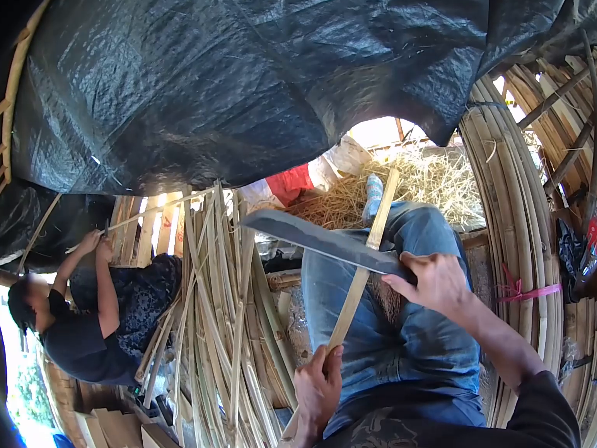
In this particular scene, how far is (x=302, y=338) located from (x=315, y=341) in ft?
0.438

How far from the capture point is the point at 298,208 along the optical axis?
4.112ft

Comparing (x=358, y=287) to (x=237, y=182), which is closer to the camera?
(x=358, y=287)

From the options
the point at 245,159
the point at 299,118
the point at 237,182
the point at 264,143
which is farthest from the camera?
the point at 237,182

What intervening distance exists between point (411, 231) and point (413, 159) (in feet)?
2.151

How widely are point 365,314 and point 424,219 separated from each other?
0.852 feet

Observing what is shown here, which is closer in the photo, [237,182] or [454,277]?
[454,277]

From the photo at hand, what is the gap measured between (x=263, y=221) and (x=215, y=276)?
51.5 cm

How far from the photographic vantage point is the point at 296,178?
98.5cm

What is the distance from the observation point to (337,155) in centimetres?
103.7

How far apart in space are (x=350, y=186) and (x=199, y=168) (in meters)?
0.690

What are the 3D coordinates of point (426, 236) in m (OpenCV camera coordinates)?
(0.286, 0.026, 0.477)

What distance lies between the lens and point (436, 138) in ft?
2.008

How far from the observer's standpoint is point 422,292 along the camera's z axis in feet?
1.025

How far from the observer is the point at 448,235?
1.490 feet

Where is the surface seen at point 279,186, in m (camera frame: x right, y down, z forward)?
(-0.089, -0.170, 1.076)

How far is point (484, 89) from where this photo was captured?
450mm

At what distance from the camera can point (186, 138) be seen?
0.637m

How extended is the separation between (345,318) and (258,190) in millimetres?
795

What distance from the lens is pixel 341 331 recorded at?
35.6cm

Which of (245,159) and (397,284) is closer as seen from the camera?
(397,284)

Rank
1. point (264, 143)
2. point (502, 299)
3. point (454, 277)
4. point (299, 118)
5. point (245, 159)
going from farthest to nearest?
point (245, 159) → point (264, 143) → point (299, 118) → point (502, 299) → point (454, 277)

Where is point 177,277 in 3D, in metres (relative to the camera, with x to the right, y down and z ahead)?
(-0.501, 0.212, 0.871)
